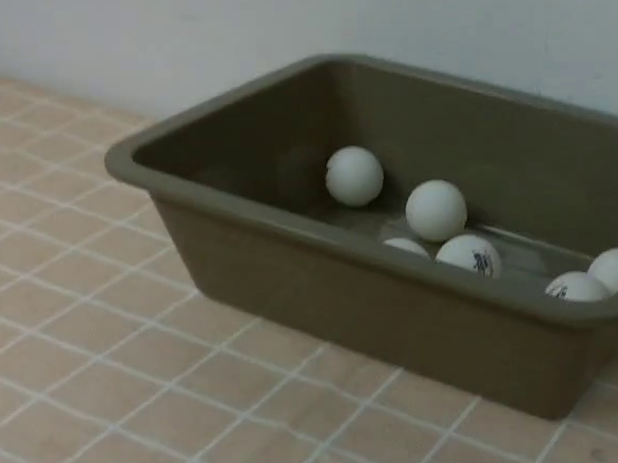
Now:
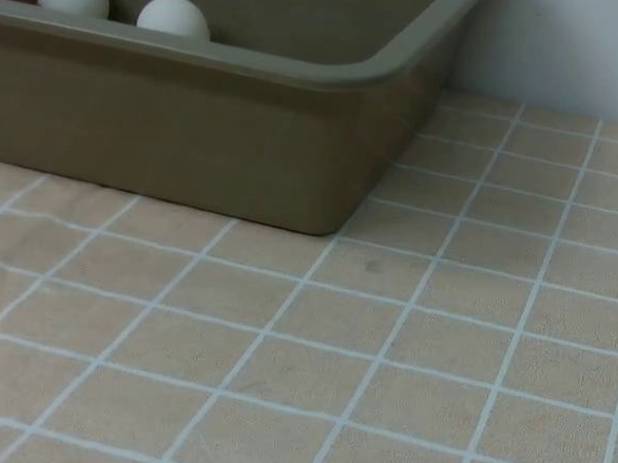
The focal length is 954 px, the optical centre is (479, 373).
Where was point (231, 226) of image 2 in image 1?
[475, 403]
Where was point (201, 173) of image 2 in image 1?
[457, 359]
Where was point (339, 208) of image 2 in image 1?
[572, 398]
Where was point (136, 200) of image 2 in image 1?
[399, 373]
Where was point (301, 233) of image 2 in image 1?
[534, 415]
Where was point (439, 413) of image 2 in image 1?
out of view
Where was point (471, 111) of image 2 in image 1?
out of view
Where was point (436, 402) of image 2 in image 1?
out of view
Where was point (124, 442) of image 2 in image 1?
out of view
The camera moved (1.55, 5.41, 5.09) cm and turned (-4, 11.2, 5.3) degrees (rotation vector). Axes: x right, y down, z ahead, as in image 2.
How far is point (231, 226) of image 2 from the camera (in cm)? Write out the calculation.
Same point in image 1: (475, 403)
Lens distortion: small
Without the rotation = (475, 403) rotated by (4, -11.2, -5.3) degrees = (286, 345)
Parallax in y = 345 - 226 = 119 px
Pixels from centre = 345 - 373 = -28 px
Depth = (focal length × move down - pixels from centre × move ahead) / parallax = (954 × 5.41 - (-28) × 5.09) / 119 = (5161.14 - (-142.52)) / 119 = 5303.66 / 119 = 44.6 cm
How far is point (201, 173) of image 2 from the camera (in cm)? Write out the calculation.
Same point in image 1: (457, 359)
Lens distortion: small
Without the rotation = (457, 359) rotated by (4, -11.2, -5.3) degrees = (263, 302)
Parallax in y = 302 - 173 = 129 px
Pixels from centre = 302 - 373 = -71 px
Depth = (focal length × move down - pixels from centre × move ahead) / parallax = (954 × 5.41 - (-71) × 5.09) / 129 = (5161.14 - (-361.39)) / 129 = 5522.53 / 129 = 42.8 cm
